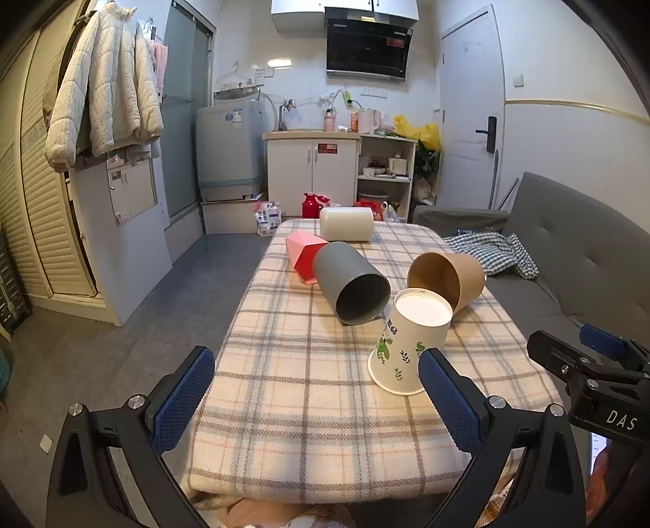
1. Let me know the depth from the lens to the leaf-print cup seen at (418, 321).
approx. 18.2 cm
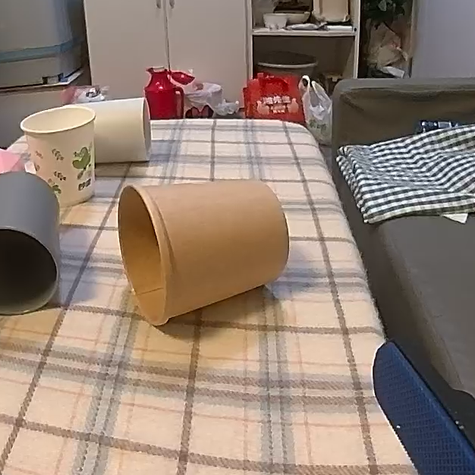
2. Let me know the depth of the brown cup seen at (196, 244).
approx. 26.1 cm
